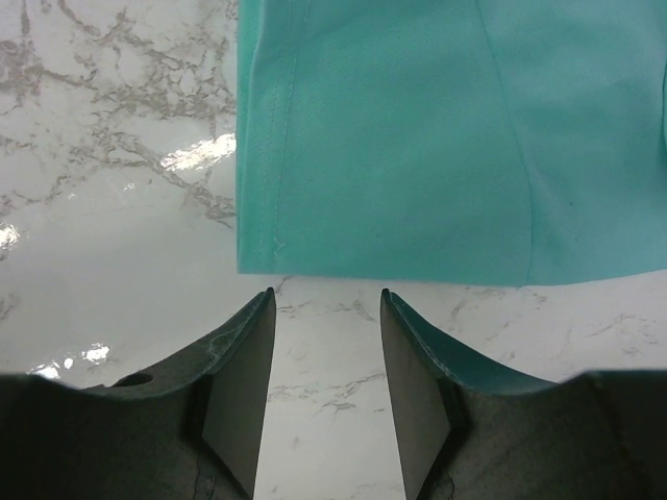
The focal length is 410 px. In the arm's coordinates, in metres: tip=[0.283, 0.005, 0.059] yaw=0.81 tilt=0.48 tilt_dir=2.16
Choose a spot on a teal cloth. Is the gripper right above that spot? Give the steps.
Teal cloth: at (462, 141)
Spot straight below the gripper: (316, 259)
Error right in the image ≈ 0.065 m
Error up in the image ≈ 0.052 m
Image right, in the arm's axes = (cos(yaw), sin(yaw)) = (cos(0.81), sin(0.81)) = (0.689, 0.724)
Image up, in the arm's axes = (-sin(yaw), cos(yaw)) = (-0.724, 0.689)
Move = error right × image right + error up × image up = 0.065 × (0.689, 0.724) + 0.052 × (-0.724, 0.689) = (0.007, 0.083) m
Goal = tip + move = (0.283, 0.005) + (0.007, 0.083) = (0.290, 0.088) m
Distance to move = √(0.007² + 0.083²) = 0.083 m
Lined up (within 0.02 m)? 0.083 ≥ 0.02, so no
